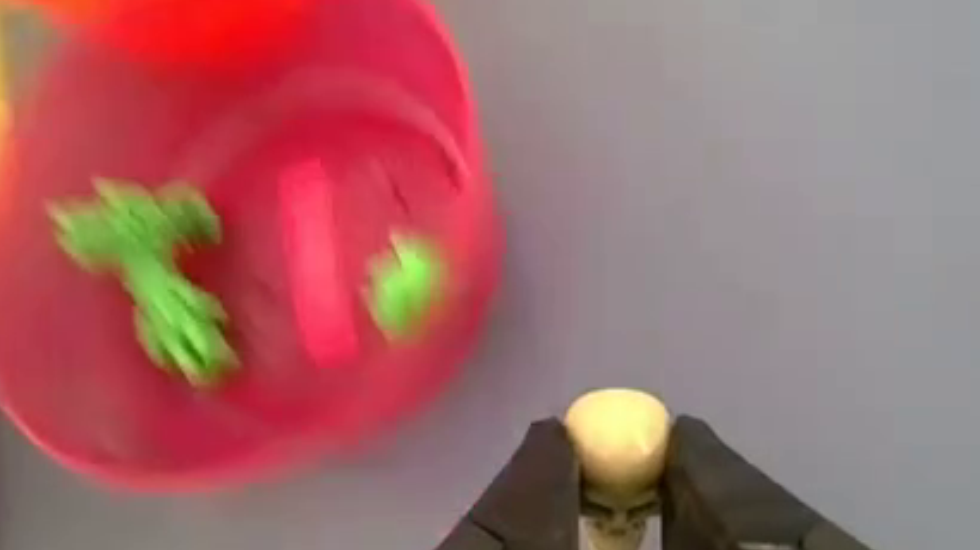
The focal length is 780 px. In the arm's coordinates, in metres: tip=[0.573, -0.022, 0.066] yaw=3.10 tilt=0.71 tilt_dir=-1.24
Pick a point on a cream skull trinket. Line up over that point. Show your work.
Cream skull trinket: pixel (617, 465)
Where the gripper would land: (618, 469)
Offset right in the image ≈ 0.002 m
Offset up in the image ≈ -0.001 m
Image right, in the arm's axes = (cos(yaw), sin(yaw)) = (cos(3.10), sin(3.10)) = (-0.999, 0.042)
Image up, in the arm's axes = (-sin(yaw), cos(yaw)) = (-0.042, -0.999)
Move = offset right × image right + offset up × image up = 0.002 × (-0.999, 0.042) + (-0.001) × (-0.042, -0.999) = (-0.002, 0.001) m
New position = tip + move = (0.573, -0.022) + (-0.002, 0.001) = (0.571, -0.021) m
Length of the move = √((-0.002)² + 0.001²) = 0.002 m
Lined up already (within 0.02 m)? 0.002 < 0.02, so yes
